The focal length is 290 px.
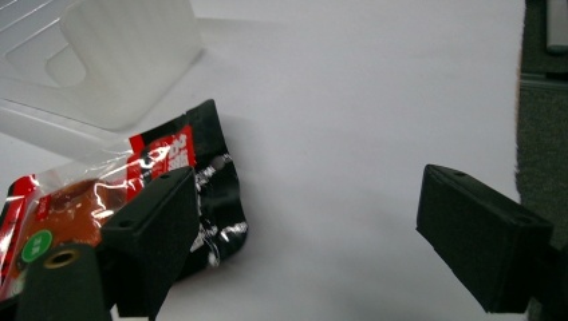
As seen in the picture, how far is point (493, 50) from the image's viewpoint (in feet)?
0.694

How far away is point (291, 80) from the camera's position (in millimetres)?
235

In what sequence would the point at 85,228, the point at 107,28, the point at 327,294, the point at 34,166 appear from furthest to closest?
the point at 34,166, the point at 107,28, the point at 85,228, the point at 327,294

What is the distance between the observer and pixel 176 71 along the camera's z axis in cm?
25.9

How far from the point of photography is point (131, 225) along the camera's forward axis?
0.064m

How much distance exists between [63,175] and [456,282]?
0.262 meters

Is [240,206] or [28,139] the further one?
[28,139]

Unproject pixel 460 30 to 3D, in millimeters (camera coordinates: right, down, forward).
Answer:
(143, -106, 233)

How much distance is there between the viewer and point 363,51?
0.241m

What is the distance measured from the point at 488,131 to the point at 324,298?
0.136m

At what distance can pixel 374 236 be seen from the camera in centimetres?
14.8

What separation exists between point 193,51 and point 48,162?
0.501ft

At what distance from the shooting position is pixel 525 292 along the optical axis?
0.065 metres

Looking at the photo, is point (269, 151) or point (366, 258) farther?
point (269, 151)

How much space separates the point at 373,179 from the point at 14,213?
8.42 inches

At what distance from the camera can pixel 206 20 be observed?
1.069 ft

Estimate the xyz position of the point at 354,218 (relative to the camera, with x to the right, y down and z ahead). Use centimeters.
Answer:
(3.8, 3.1, 15.5)

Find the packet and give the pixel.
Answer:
(134, 194)
